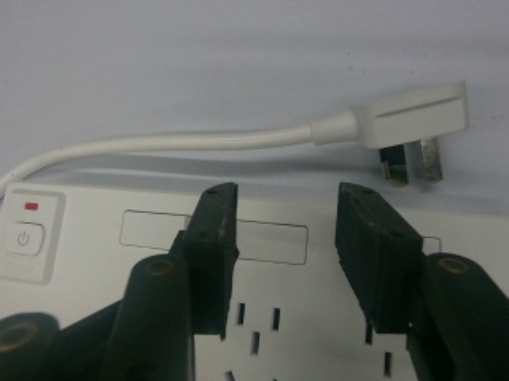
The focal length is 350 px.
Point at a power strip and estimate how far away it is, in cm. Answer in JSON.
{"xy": [78, 232], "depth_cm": 14.1}
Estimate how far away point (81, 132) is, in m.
0.178
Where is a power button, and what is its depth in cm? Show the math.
Pixel: (26, 234)
Opposite edges: (25, 223), (25, 254)
Apparent size = 254 - 223 = 31 px
Actual size ≈ 1.3 cm
Depth = focal length * actual size / apparent size = 350 * 1.3 / 31 = 14.7 cm
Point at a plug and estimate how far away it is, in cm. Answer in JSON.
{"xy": [417, 115], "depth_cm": 11.1}
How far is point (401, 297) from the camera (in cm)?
7.2
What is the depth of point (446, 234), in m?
0.113
